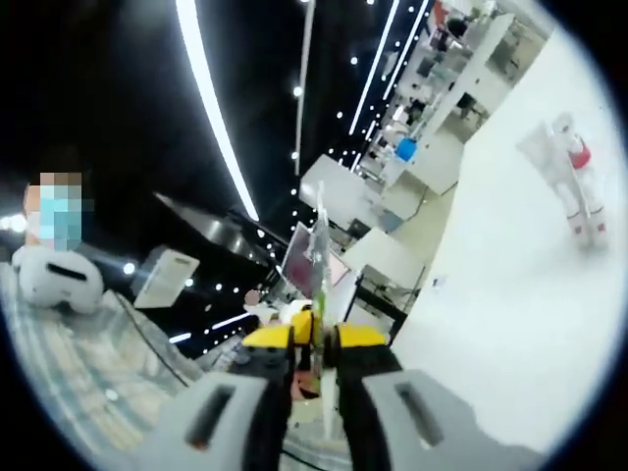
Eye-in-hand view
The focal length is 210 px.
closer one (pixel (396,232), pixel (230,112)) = pixel (230,112)
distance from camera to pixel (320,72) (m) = 2.8
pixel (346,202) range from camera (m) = 4.5
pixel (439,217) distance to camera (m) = 2.4
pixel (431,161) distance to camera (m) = 2.3
